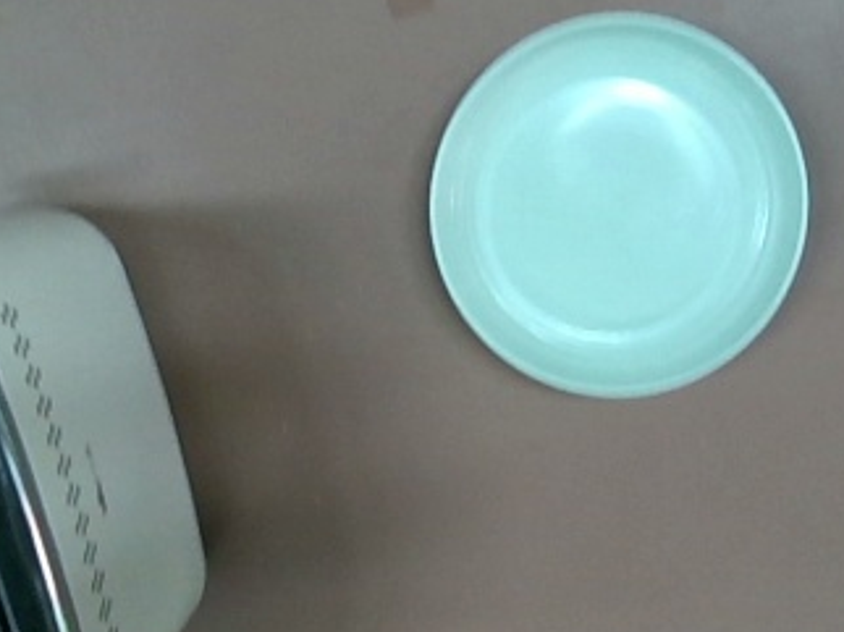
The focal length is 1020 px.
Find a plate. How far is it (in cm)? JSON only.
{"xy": [617, 205], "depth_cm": 55.0}
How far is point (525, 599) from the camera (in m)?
0.59
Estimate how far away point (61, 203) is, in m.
0.55
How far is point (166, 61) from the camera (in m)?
0.54
